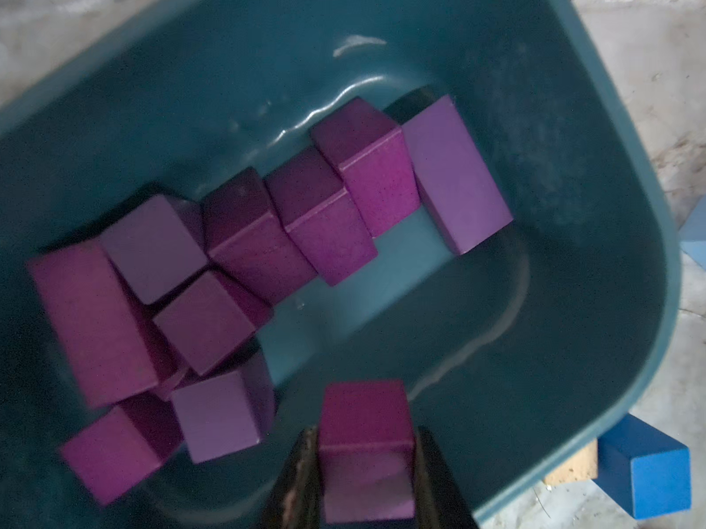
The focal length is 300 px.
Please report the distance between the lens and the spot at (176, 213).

116 mm

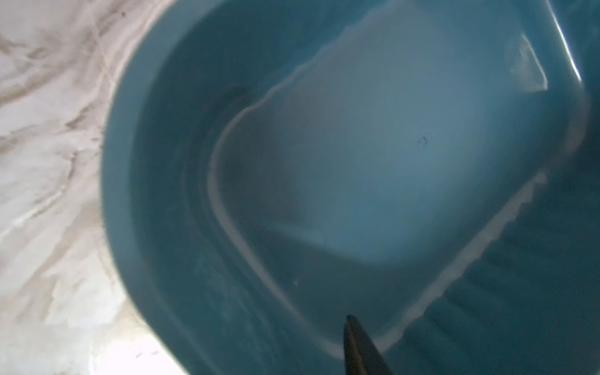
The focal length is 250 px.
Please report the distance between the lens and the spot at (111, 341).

111 mm

